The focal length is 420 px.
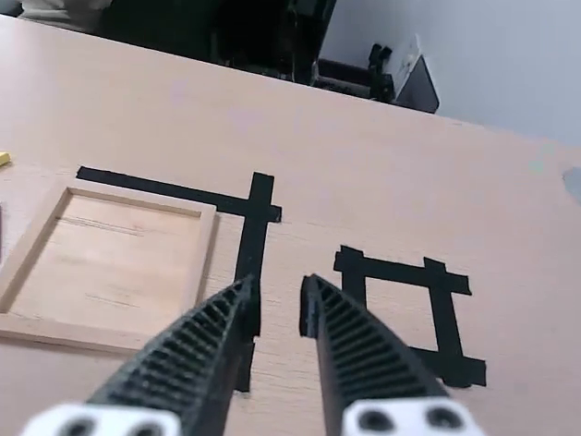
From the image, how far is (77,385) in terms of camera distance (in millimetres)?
233

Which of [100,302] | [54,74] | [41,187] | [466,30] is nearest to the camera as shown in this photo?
[100,302]

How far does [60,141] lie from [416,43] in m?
1.191

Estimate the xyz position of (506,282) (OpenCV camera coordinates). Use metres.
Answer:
(0.167, 0.050, 0.328)

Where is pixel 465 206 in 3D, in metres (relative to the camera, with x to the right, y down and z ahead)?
(0.151, -0.010, 0.366)

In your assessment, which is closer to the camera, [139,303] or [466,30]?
[139,303]

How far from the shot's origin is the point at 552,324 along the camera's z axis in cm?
31.4

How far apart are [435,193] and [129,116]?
27.3 centimetres

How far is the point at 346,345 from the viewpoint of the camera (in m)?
0.096

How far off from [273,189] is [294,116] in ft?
0.308

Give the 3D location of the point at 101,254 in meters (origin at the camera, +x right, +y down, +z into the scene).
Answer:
(-0.126, 0.024, 0.278)

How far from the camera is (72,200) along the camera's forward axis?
0.299 m

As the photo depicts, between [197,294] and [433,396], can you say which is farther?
[197,294]

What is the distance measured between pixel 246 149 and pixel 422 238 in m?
0.164

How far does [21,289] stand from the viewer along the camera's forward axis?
255 mm

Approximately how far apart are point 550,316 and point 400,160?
6.74 inches

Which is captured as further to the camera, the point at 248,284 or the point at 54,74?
the point at 54,74

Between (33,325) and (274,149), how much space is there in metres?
0.220

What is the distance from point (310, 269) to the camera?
0.301m

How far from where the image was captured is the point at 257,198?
1.082ft

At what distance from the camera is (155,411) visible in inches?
3.01

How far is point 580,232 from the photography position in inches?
14.55

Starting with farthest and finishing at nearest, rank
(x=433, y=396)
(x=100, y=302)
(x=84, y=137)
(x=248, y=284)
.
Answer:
(x=84, y=137), (x=100, y=302), (x=248, y=284), (x=433, y=396)
